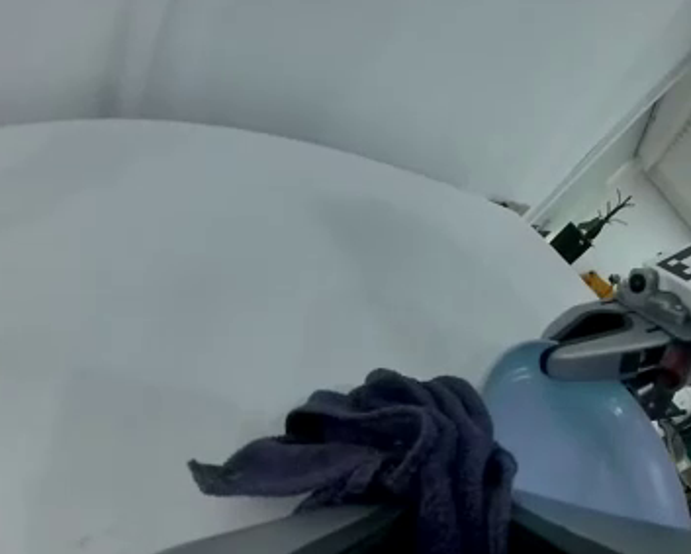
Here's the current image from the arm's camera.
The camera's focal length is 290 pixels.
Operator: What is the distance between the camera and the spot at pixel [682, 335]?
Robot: 11.5 centimeters.
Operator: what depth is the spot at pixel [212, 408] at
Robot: 13.0 centimeters.
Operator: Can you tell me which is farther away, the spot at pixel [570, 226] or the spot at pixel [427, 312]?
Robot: The spot at pixel [570, 226].
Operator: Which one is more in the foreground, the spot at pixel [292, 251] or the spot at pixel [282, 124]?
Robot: The spot at pixel [292, 251].
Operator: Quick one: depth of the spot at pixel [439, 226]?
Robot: 41.0 centimeters.
